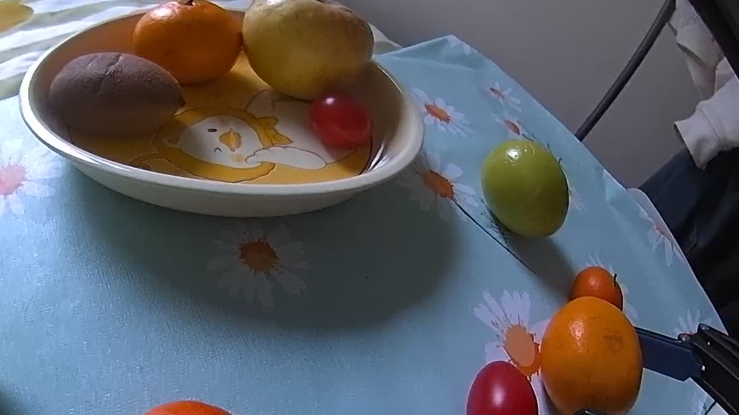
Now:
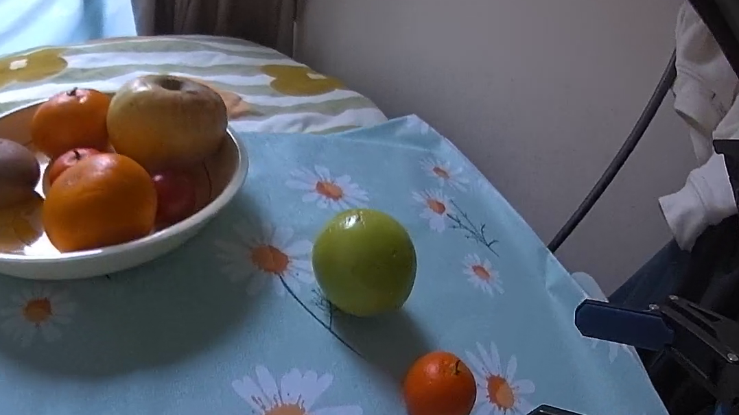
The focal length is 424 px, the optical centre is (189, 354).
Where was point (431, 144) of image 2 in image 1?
[477, 64]
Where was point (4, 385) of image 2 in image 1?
[267, 358]
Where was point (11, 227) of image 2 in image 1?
[161, 158]
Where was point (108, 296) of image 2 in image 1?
[327, 232]
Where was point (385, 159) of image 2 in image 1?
[454, 80]
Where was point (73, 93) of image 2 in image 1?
[188, 4]
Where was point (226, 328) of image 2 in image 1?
[445, 257]
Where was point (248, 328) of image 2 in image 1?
[460, 255]
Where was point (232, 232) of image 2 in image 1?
hidden
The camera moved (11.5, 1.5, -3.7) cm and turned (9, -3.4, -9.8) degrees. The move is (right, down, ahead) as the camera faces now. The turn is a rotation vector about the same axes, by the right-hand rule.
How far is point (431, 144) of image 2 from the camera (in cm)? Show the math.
Same point in image 1: (477, 64)
Lens distortion: too large to triangulate
Depth ≈ 34.2 cm
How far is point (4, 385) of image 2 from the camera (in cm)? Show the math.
Same point in image 1: (267, 358)
Lens distortion: too large to triangulate
Depth ≈ 17.6 cm
